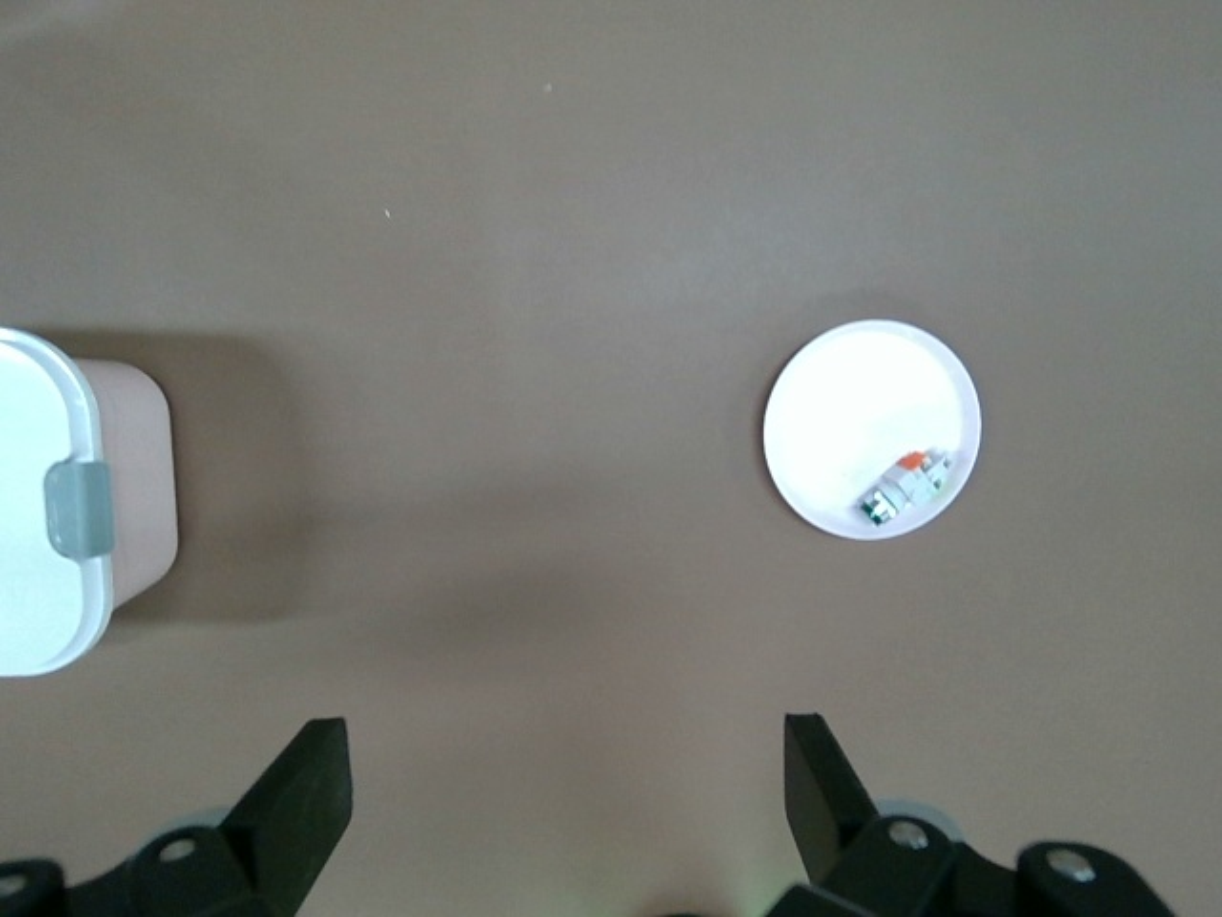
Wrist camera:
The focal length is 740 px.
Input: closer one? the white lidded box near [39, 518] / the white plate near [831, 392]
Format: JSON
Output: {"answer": "white lidded box"}
